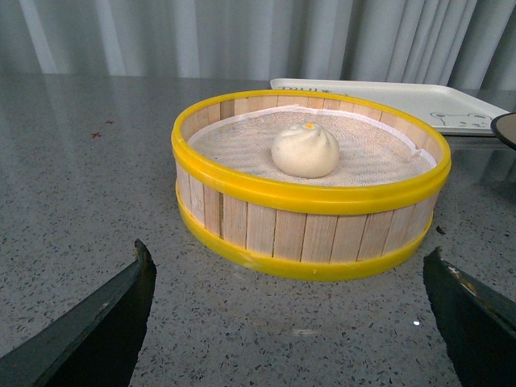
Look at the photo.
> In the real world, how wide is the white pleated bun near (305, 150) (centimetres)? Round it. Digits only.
6
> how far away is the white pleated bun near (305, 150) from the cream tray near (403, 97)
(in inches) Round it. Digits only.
20
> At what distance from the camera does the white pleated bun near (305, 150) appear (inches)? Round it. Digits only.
10
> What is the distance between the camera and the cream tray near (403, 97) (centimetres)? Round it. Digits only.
65
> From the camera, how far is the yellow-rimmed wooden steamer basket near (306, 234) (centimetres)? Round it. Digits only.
19
